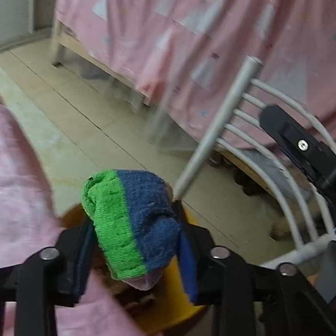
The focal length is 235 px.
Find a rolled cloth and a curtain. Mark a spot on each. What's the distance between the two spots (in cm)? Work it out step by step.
Rolled cloth: at (132, 220), depth ~ 9.2 cm
Curtain: at (227, 6), depth ~ 81.4 cm
Gap across the image ~ 77.6 cm
Depth gap = 81.4 - 9.2 = 72.2 cm
Total distance = sqrt(gap across the image**2 + depth gap**2) = sqrt(77.6**2 + 72.2**2) = 106.0 cm
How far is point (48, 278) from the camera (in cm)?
6.5
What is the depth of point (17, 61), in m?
1.633
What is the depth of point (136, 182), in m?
0.105
